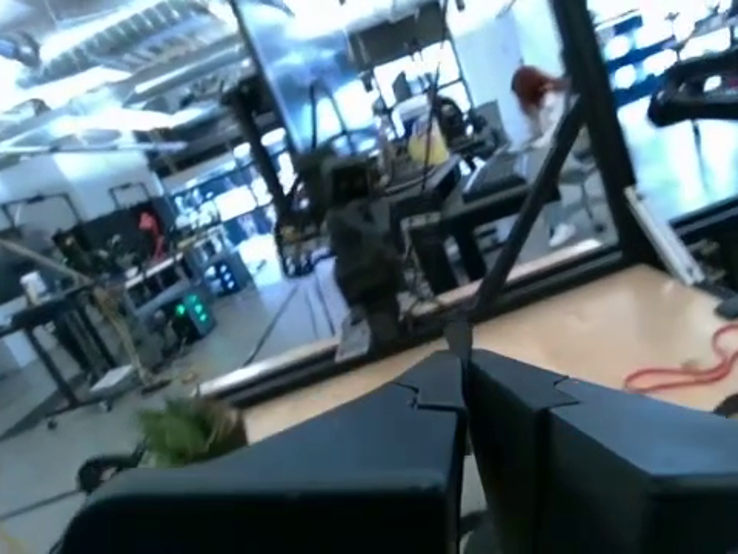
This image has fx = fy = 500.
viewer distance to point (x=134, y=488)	4cm
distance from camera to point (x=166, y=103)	461cm
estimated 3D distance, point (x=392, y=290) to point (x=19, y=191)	516cm
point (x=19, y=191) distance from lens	471cm
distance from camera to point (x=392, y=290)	70cm
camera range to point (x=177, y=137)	464cm
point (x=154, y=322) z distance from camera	442cm
